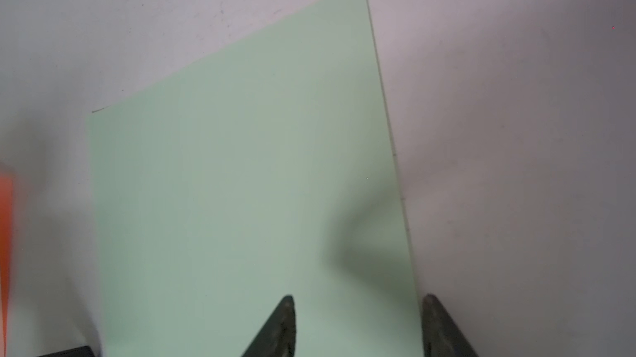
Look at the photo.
From the end effector fingertips to the paper near (247, 198) it is 6.6 cm.
